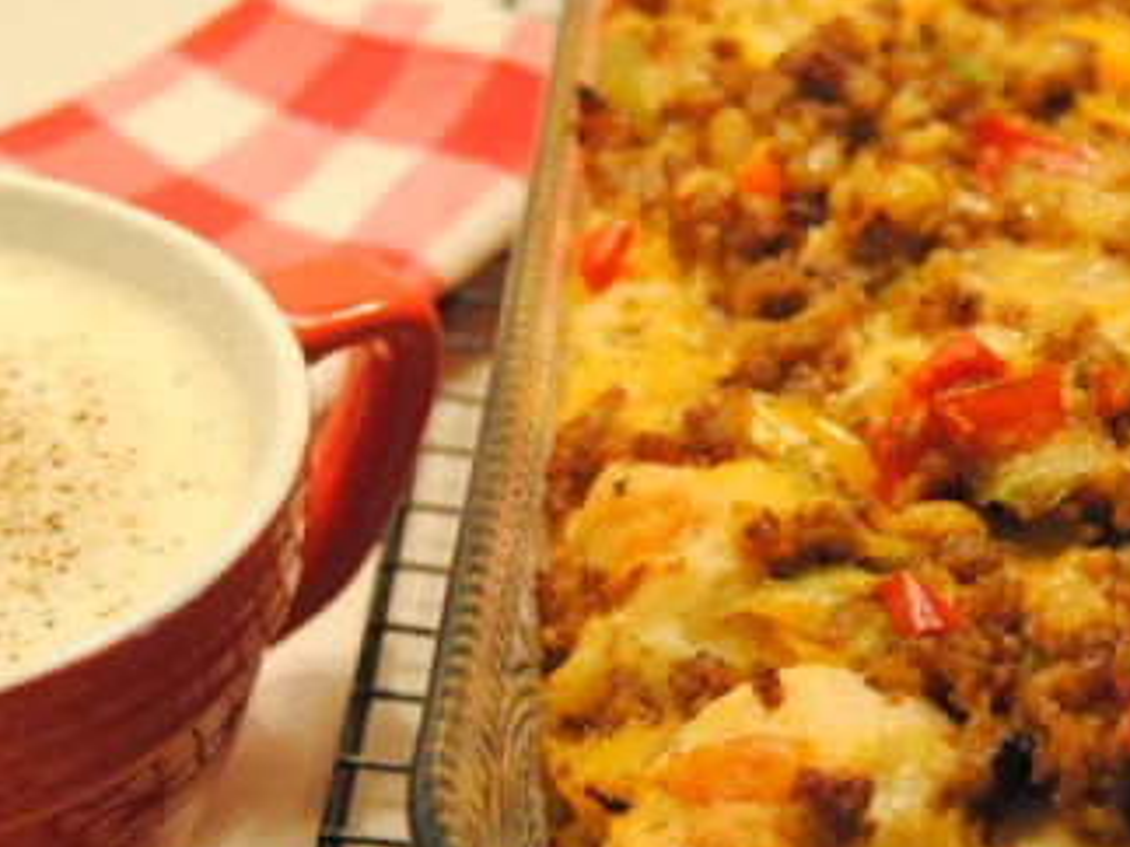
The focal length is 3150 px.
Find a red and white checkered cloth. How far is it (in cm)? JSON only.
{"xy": [309, 131], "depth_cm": 59.3}
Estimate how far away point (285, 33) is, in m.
0.62
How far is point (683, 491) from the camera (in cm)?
42.0
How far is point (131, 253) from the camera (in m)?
0.43
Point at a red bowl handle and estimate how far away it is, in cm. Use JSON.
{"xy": [358, 411], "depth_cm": 44.4}
